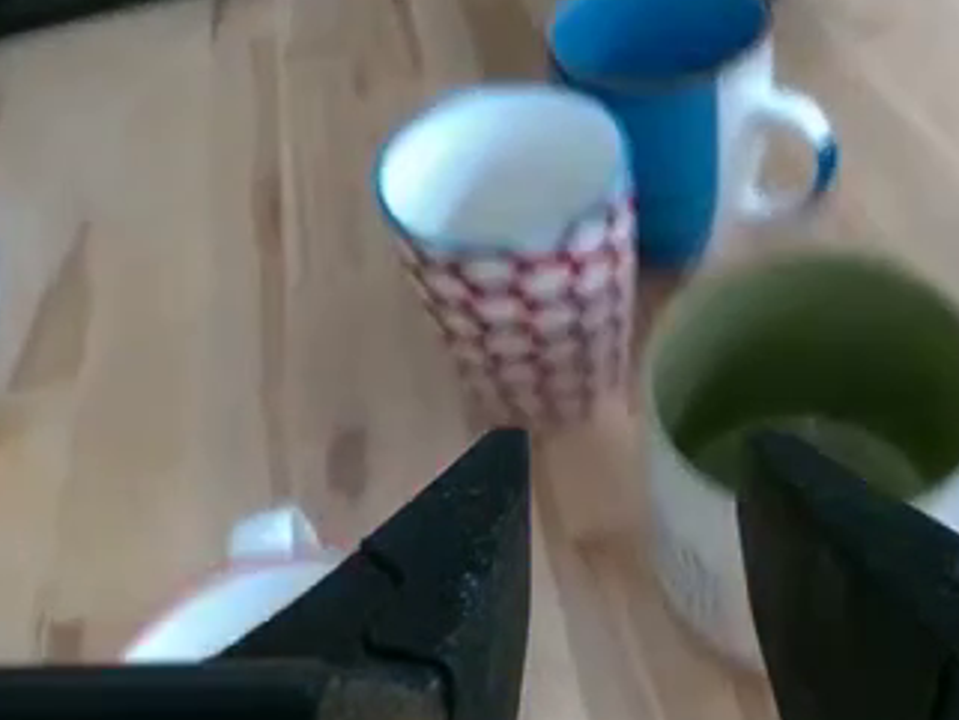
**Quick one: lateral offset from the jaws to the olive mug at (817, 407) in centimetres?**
Right by 8.2 centimetres

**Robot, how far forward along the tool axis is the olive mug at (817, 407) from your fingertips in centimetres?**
20.4 centimetres

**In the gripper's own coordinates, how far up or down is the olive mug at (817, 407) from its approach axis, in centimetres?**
Down by 9.5 centimetres

